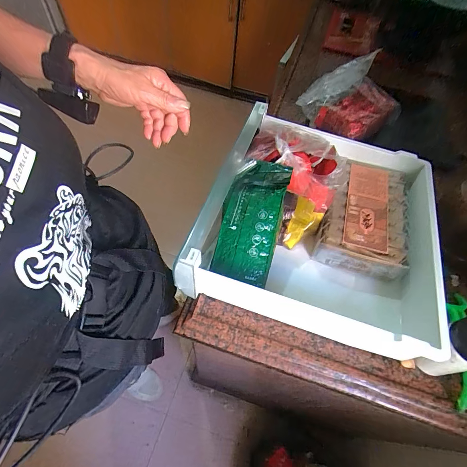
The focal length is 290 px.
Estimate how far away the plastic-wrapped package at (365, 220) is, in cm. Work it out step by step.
Edge pixels: (359, 164), (360, 274)
True size: about 20.1 cm
Size in pixels = sqrt((360 - 359)^2 + (274 - 164)^2) = 110 px
Distance = focal length * true size / size in pixels = 290 * 20.1 / 110 = 53.0 cm
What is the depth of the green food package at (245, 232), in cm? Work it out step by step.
Edge pixels: (263, 160), (237, 280)
True size: about 18.8 cm
Size in pixels = sqrt((263 - 237)^2 + (280 - 160)^2) = 123 px
Distance = focal length * true size / size in pixels = 290 * 18.8 / 123 = 44.3 cm
